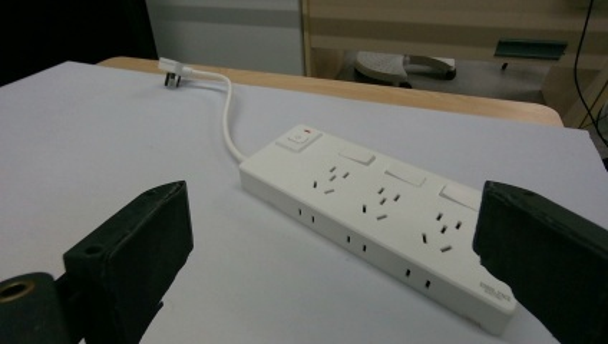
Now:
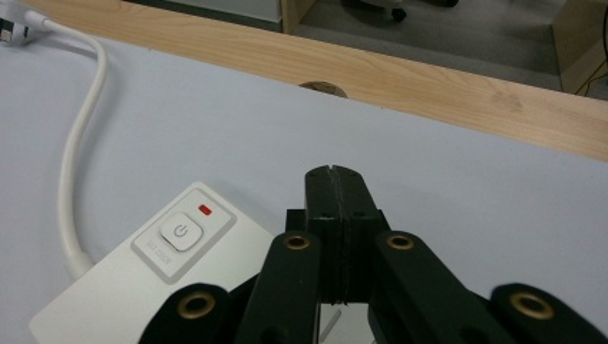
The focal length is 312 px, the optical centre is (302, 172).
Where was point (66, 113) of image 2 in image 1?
[213, 113]
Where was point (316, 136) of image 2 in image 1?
[354, 117]
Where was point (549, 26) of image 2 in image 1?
[539, 91]
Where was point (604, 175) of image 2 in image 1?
[516, 126]
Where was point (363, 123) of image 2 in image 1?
[380, 111]
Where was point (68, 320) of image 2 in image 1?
[256, 163]
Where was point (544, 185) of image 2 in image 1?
[482, 131]
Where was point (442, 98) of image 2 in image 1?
[428, 105]
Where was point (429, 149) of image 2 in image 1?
[418, 120]
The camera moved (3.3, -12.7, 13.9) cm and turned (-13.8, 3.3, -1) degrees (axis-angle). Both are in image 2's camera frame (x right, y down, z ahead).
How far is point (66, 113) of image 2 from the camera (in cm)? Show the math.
In image 1: (213, 113)
Lens distortion: small
Without the rotation = (213, 113) rotated by (13.8, -3.3, 1) degrees = (187, 26)
Shift in x = 187 - 66 = 121 px
Pixels from centre = 187 - 302 = -115 px
Depth = (focal length · move right - pixels from centre · move ahead) / shift = (312 · 3.3 - (-115) · 13.9) / 121 = (1029.6 - (-1598.5)) / 121 = 2628.1 / 121 = 21.7 cm
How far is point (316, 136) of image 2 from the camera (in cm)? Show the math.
In image 1: (354, 117)
Lens distortion: small
Without the rotation = (354, 117) rotated by (13.8, -3.3, 1) degrees = (341, 36)
Shift in y = 36 - 136 = -100 px
Pixels from centre = 36 - 172 = -136 px
Depth = (focal length · move down - pixels from centre · move ahead) / shift = (312 · (-12.7) - (-136) · 13.9) / (-100) = (-3962.4 - (-1890.4)) / (-100) = -2072 / (-100) = 20.7 cm
